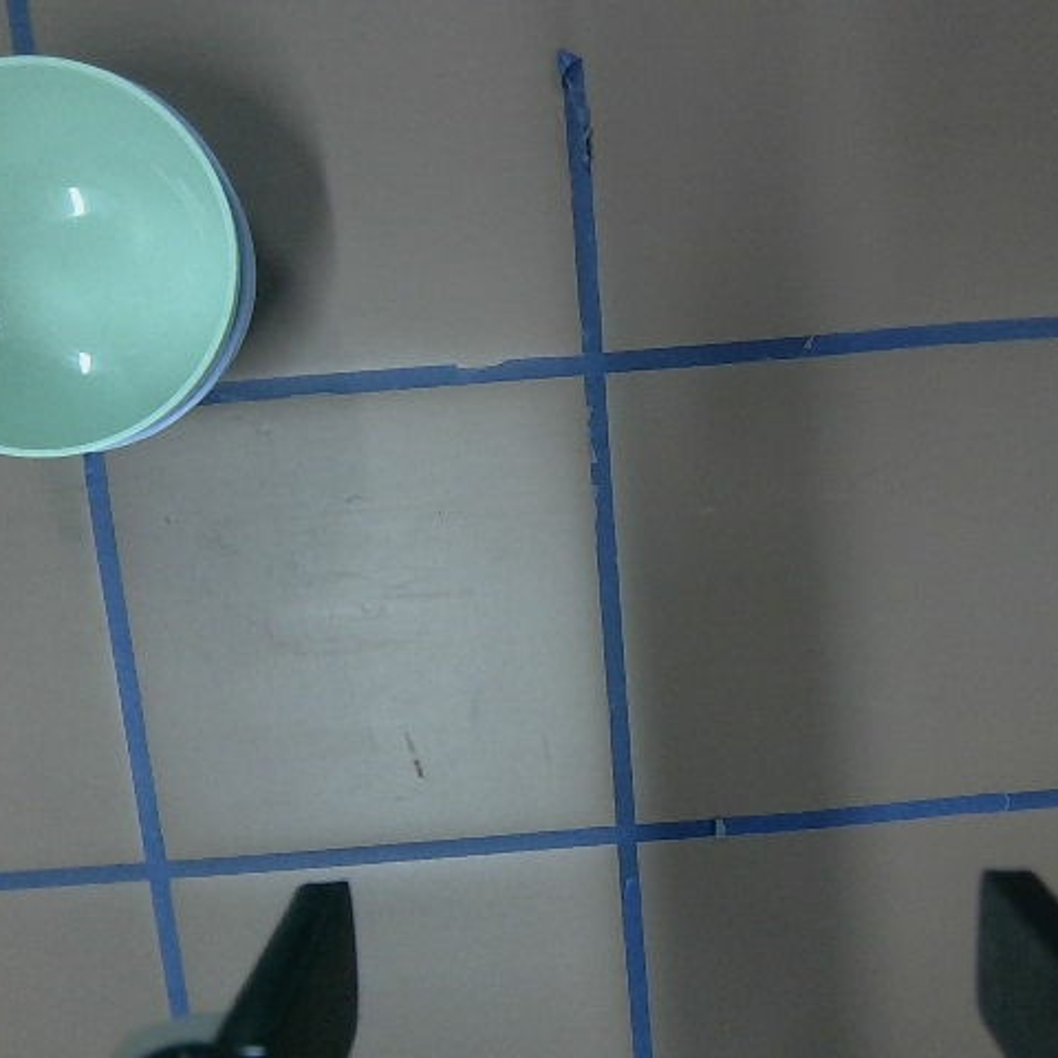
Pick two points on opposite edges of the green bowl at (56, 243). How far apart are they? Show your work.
Real size ~ 14.8 cm
Edges: (54, 58), (54, 455)
Size in the image = 455 - 58 = 397 px
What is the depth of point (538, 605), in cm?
50.0
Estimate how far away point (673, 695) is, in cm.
51.0
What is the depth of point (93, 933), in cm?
52.8
